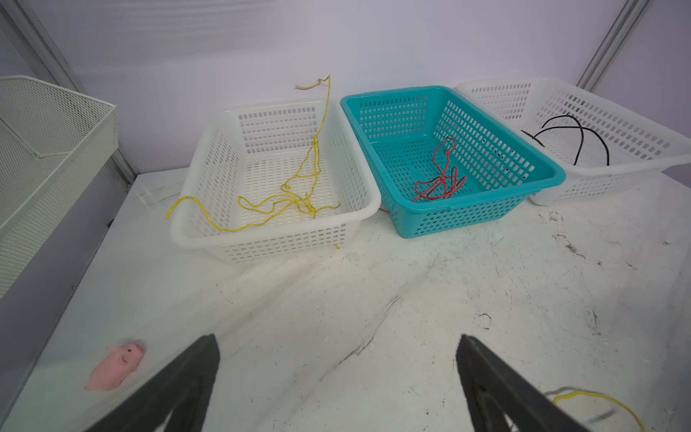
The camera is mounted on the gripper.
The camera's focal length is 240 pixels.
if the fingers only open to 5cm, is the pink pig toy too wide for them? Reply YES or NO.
NO
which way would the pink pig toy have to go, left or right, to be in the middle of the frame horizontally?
right
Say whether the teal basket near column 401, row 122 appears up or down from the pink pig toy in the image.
up
